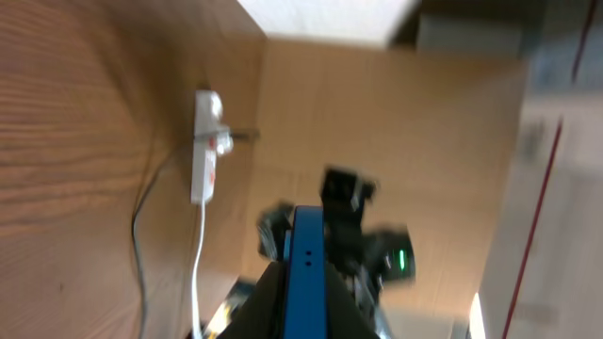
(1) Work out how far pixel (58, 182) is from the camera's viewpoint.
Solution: Its depth is about 291 mm.
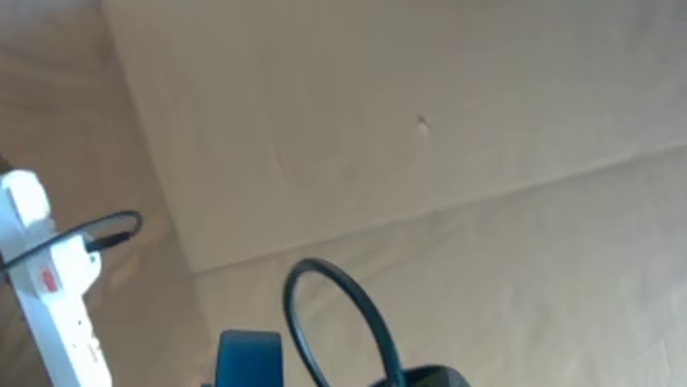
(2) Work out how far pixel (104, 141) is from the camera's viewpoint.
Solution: Its depth is about 772 mm.
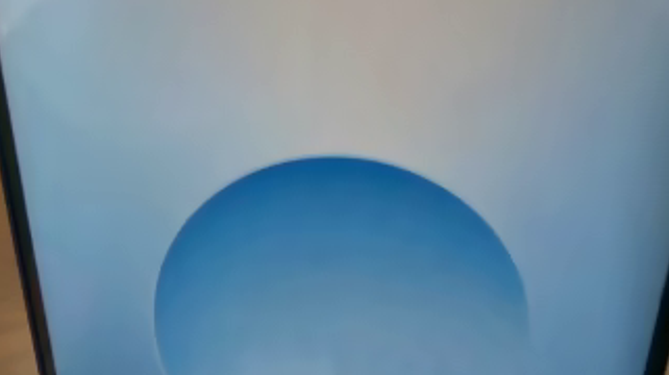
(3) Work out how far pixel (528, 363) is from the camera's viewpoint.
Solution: Its depth is about 77 mm.
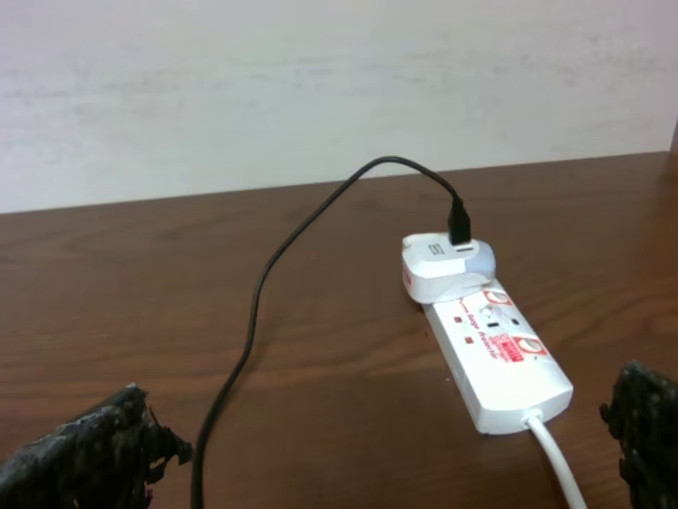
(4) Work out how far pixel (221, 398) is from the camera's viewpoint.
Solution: Its depth is about 317 mm.
